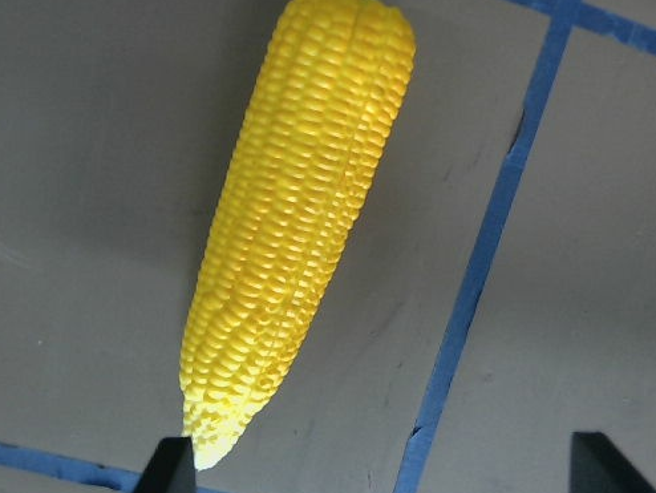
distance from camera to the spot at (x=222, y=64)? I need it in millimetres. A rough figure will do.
237
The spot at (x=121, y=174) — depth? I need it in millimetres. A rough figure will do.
241
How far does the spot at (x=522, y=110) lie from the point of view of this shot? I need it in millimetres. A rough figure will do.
252
